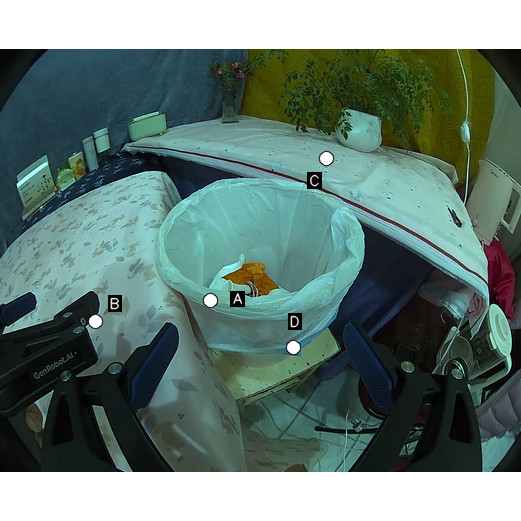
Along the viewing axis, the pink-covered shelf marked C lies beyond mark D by 21cm.
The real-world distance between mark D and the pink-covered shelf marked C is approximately 41cm.
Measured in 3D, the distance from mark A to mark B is 13cm.
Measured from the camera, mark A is 15cm away.
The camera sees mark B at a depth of 15cm.
